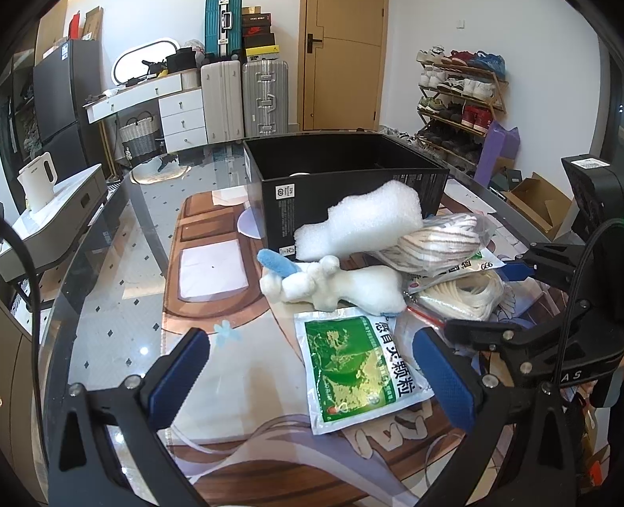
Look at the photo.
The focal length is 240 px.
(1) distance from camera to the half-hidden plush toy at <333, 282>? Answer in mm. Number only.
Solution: 152
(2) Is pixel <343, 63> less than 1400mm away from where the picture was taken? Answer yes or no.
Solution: no
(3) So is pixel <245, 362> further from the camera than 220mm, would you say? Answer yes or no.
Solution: no
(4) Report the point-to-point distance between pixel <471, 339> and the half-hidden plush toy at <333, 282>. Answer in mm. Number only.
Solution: 98
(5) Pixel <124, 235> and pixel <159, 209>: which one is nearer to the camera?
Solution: pixel <124, 235>
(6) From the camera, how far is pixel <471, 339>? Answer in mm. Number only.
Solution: 121
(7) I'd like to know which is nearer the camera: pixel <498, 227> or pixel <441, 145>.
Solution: pixel <498, 227>
